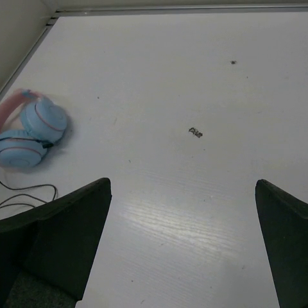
How far past the fingertips, in the pointing direction, is the headphones at pixel 26,131? Roughly is fine. Tell me briefly.

248 mm more.

left or right to line up w/ the headphones at pixel 26,131? Tell me briefly.

Left, judging by the image.

